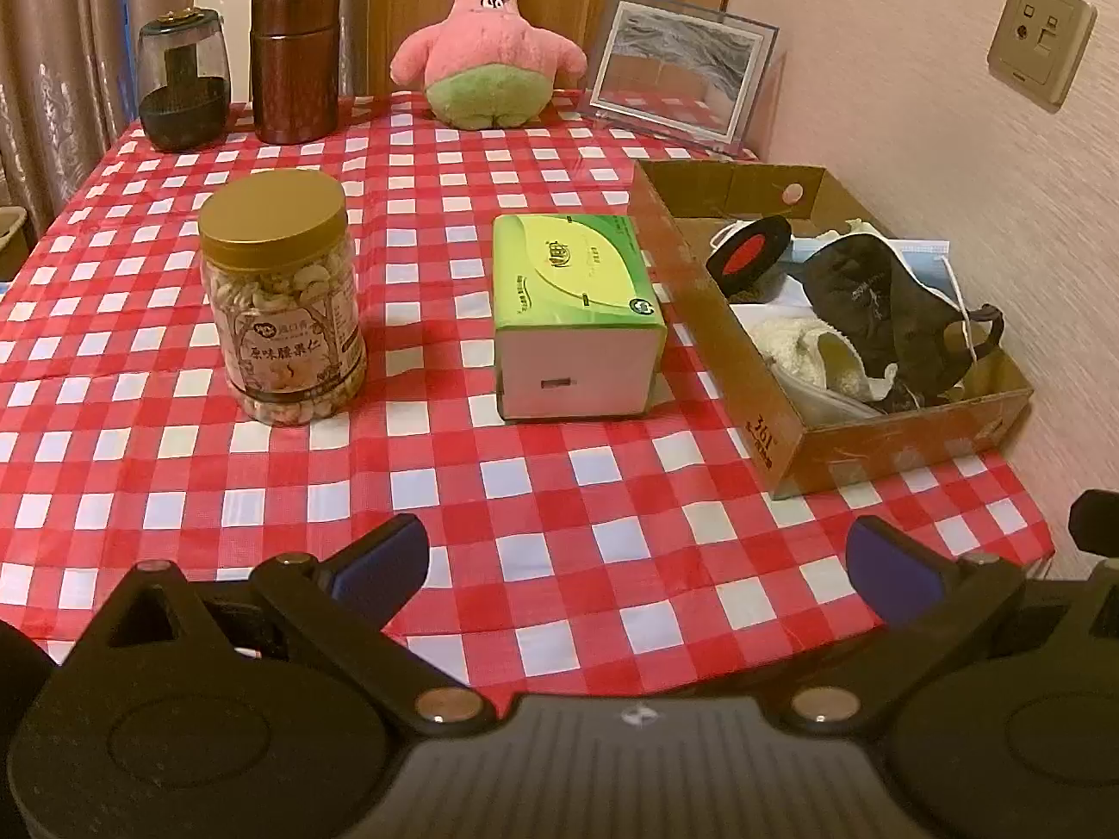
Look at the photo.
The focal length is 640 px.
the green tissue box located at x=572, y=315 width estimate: 4 in
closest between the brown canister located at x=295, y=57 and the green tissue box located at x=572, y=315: The green tissue box
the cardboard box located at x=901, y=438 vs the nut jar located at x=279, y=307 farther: The cardboard box
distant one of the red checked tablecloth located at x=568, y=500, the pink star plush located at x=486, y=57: The pink star plush
